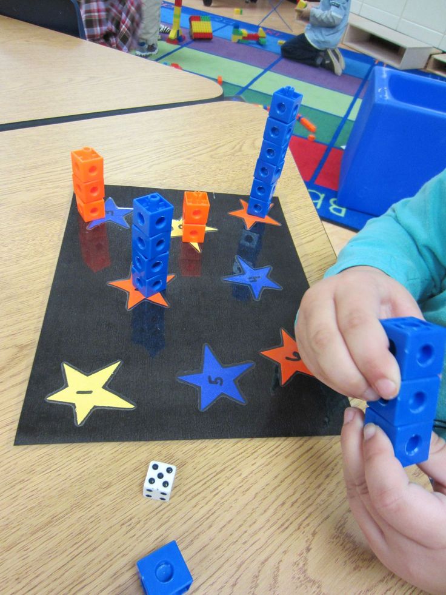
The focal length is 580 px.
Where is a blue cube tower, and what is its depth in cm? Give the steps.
Location: (273, 148)
Opposite edges: (256, 215), (290, 87)
Span in pixels = sqrt((290 - 256)**2 + (215 - 87)**2) = 132 px
True span ~ 9.7 cm
Distance from the camera = focal length * true span / span in pixels = 580 * 9.7 / 132 = 42.6 cm
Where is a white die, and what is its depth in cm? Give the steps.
Location: (159, 481)
Opposite edges: (153, 499), (165, 463)
Span in pixels = sqrt((165 - 153)**2 + (499 - 463)**2) = 38 px
True span ~ 1.8 cm
Distance from the camera = focal length * true span / span in pixels = 580 * 1.8 / 38 = 27.5 cm
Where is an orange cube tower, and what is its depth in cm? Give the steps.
Location: (88, 183)
Opposite edges: (84, 147), (93, 220)
Span in pixels = sqrt((93 - 84)**2 + (220 - 147)**2) = 74 px
True span ~ 5.0 cm
Distance from the camera = focal length * true span / span in pixels = 580 * 5.0 / 74 = 39.2 cm
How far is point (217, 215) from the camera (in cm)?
44.2
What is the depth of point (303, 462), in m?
0.297
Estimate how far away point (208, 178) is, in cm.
47.7
